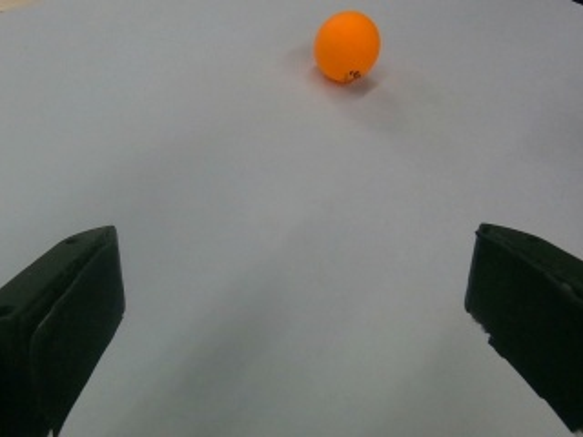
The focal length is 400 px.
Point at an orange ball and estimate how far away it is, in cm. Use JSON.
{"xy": [347, 40], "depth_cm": 22.9}
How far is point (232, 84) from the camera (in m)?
0.246
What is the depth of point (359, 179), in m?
0.211
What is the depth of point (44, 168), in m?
0.196
